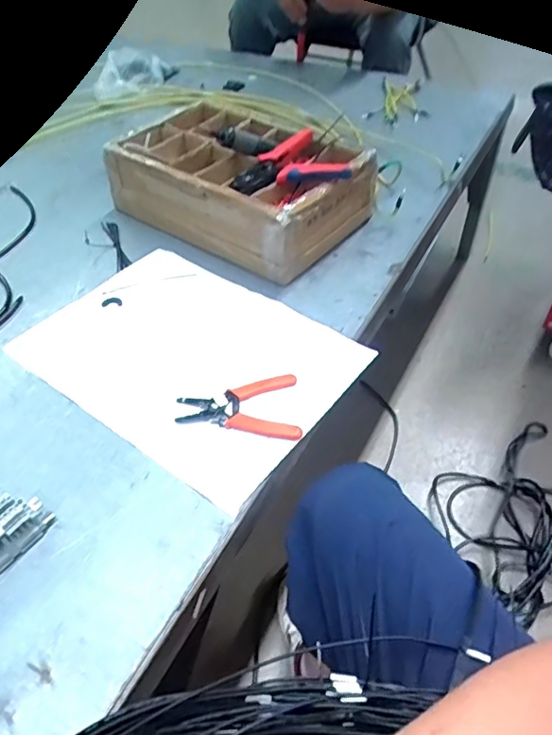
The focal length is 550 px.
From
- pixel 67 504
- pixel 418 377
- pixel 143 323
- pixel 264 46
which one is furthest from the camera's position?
pixel 264 46

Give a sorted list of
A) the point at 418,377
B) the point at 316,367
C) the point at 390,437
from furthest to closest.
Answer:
the point at 418,377 → the point at 390,437 → the point at 316,367

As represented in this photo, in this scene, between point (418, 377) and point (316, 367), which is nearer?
point (316, 367)

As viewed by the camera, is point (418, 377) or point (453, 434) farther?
point (418, 377)

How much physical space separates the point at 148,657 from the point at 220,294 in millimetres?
530

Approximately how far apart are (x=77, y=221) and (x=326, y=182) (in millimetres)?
471

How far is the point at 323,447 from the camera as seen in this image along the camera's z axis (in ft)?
4.061

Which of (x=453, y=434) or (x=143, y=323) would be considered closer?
(x=143, y=323)

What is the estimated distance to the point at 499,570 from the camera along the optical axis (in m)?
0.999

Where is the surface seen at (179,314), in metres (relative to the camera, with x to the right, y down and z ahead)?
(-0.145, -0.080, 0.827)

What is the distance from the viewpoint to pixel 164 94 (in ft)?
4.839

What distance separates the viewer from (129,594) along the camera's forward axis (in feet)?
1.718

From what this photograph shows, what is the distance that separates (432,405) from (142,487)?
925mm

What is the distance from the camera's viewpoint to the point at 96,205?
3.468 ft

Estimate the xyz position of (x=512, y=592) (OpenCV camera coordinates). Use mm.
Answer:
(416, 396, 969)

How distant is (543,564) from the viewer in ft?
3.252

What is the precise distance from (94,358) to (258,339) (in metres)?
0.227

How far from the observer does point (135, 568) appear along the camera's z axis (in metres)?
0.546

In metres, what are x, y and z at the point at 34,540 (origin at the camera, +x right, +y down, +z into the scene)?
(-0.247, 0.177, 0.563)

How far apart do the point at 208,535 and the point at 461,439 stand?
850mm

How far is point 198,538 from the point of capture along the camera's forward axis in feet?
1.860

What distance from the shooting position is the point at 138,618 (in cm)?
50.7

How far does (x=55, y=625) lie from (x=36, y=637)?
1.7 centimetres
